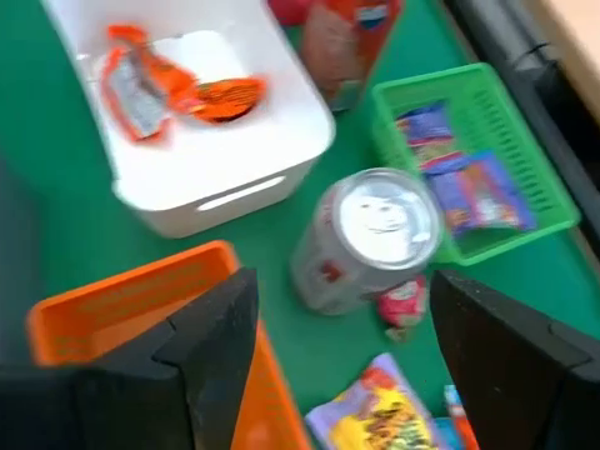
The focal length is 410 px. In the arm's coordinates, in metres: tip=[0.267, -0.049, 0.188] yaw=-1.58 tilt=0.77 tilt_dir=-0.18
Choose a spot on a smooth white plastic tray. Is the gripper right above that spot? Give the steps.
Smooth white plastic tray: at (196, 179)
Going straight down, the gripper lands at: (275, 357)
Gap right in the image ~ -0.065 m
Gap up in the image ~ 0.131 m
Image right, in the arm's axes = (cos(yaw), sin(yaw)) = (cos(-1.58), sin(-1.58)) = (-0.009, -1.000)
Image up, in the arm's axes = (-sin(yaw), cos(yaw)) = (1.000, -0.009)
Move = gap right * image right + gap up * image up = -0.065 * (-0.009, -1.000) + 0.131 * (1.000, -0.009) = (0.132, 0.064) m
Goal = tip + move = (0.267, -0.049) + (0.132, 0.064) = (0.399, 0.015) m
Distance to move = sqrt(0.132**2 + 0.064**2) = 0.147 m
Lined up (within 0.02 m)? 0.147 >= 0.02, so no
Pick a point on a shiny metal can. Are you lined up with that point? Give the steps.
Shiny metal can: at (369, 243)
Going straight down, the gripper lands at: (275, 357)
Gap right in the image ~ 0.033 m
Gap up in the image ~ 0.042 m
Image right, in the arm's axes = (cos(yaw), sin(yaw)) = (cos(-1.58), sin(-1.58)) = (-0.009, -1.000)
Image up, in the arm's axes = (-sin(yaw), cos(yaw)) = (1.000, -0.009)
Move = gap right * image right + gap up * image up = 0.033 * (-0.009, -1.000) + 0.042 * (1.000, -0.009) = (0.042, -0.033) m
Goal = tip + move = (0.267, -0.049) + (0.042, -0.033) = (0.309, -0.082) m
Distance to move = sqrt(0.042**2 + (-0.033)**2) = 0.053 m
Lined up (within 0.02 m)? 0.053 >= 0.02, so no
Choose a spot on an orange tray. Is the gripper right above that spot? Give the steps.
Orange tray: at (94, 318)
Going straight down, the gripper lands at: (275, 357)
Gap right in the image ~ -0.115 m
Gap up in the image ~ 0.019 m
Image right, in the arm's axes = (cos(yaw), sin(yaw)) = (cos(-1.58), sin(-1.58)) = (-0.009, -1.000)
Image up, in the arm's axes = (-sin(yaw), cos(yaw)) = (1.000, -0.009)
Move = gap right * image right + gap up * image up = -0.115 * (-0.009, -1.000) + 0.019 * (1.000, -0.009) = (0.020, 0.115) m
Goal = tip + move = (0.267, -0.049) + (0.020, 0.115) = (0.287, 0.066) m
Distance to move = sqrt(0.020**2 + 0.115**2) = 0.117 m
Lined up (within 0.02 m)? 0.117 >= 0.02, so no
